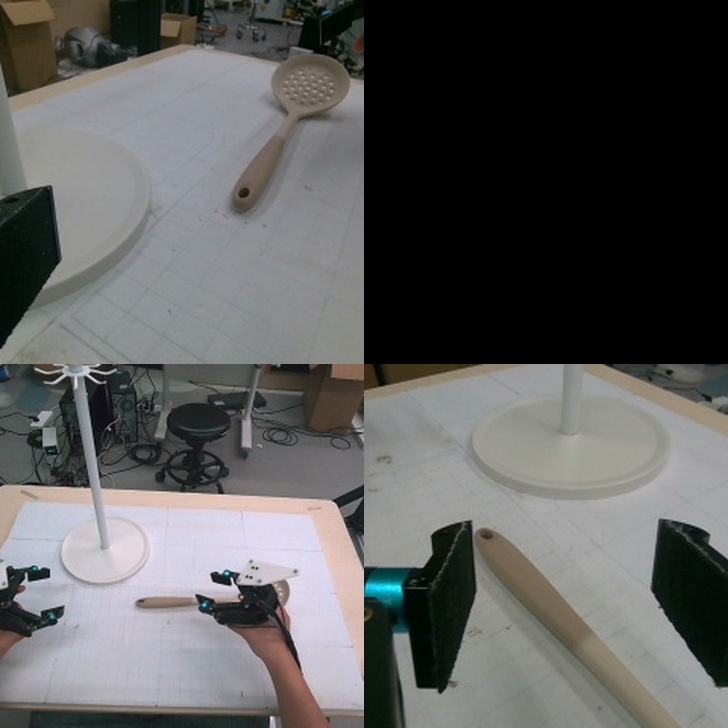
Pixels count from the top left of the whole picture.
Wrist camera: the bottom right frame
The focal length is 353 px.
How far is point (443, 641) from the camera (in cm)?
7.4
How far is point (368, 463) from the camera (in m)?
0.362
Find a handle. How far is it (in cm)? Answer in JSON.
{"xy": [550, 607], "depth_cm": 21.1}
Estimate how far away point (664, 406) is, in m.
0.445
